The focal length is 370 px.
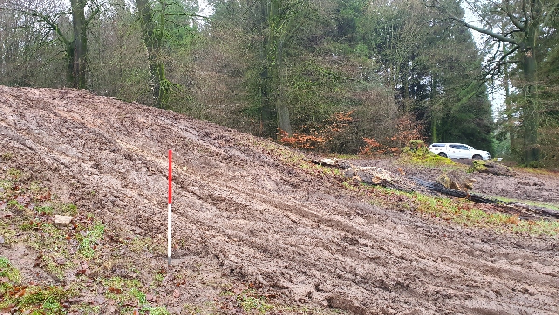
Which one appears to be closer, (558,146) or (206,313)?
(206,313)

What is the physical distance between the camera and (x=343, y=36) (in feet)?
87.1

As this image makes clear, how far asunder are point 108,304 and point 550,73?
989 inches

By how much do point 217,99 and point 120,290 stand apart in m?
15.6

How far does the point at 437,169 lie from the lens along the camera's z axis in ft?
49.8

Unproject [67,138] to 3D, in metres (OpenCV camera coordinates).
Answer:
(-4.51, -0.40, 7.79)

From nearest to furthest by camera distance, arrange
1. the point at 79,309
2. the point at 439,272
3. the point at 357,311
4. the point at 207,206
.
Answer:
the point at 79,309 → the point at 357,311 → the point at 439,272 → the point at 207,206

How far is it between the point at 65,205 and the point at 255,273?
9.86 feet

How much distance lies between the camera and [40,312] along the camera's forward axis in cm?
324

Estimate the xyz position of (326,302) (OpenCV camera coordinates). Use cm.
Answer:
(54, 165, 419)

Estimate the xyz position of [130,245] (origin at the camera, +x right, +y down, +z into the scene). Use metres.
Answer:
(-1.96, 1.15, 4.81)

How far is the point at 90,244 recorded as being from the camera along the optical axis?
458cm

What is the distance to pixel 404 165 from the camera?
16547 millimetres

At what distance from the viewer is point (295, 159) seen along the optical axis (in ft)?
37.4

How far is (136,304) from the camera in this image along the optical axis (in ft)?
12.2

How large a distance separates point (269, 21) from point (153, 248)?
16.4m

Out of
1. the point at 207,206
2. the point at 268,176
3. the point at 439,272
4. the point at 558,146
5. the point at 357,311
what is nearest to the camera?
the point at 357,311

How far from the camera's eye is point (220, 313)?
3.78 meters

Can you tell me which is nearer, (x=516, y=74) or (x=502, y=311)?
(x=502, y=311)

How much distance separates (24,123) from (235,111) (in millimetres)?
13759

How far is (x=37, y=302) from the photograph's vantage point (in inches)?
132

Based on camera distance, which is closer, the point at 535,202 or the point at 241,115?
the point at 535,202

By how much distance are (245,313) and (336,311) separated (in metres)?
1.02
